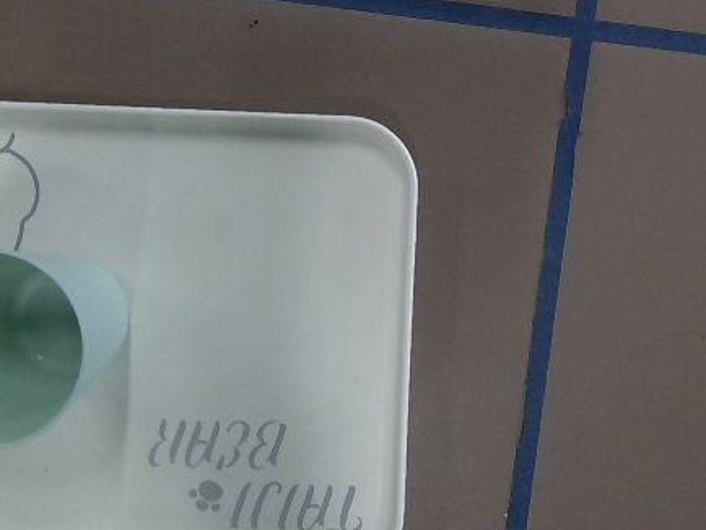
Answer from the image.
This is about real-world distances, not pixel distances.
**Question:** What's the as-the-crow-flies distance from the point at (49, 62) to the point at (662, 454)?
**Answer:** 35.5 cm.

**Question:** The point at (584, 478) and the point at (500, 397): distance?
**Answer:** 5.8 cm.

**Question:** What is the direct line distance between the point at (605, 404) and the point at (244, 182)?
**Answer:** 20.7 cm.

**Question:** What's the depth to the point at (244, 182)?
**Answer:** 36.3 cm.

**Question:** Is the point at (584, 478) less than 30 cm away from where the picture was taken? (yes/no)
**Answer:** No.

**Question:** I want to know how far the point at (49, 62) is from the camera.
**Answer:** 36.3 cm.

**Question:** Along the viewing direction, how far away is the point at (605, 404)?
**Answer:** 37.0 cm.

